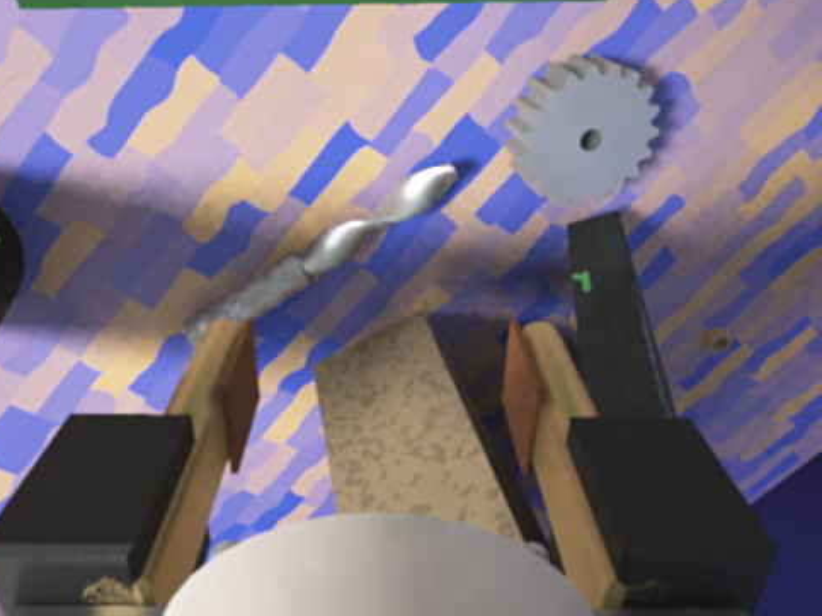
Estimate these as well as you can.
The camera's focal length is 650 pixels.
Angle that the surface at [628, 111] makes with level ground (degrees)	0
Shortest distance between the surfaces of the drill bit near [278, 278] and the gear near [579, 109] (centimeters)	2
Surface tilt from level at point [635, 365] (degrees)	90
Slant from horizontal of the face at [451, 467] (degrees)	90
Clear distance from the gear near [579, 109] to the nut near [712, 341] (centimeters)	9
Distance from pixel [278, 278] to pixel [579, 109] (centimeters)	10
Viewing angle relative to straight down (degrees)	36
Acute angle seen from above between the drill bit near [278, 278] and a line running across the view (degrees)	30
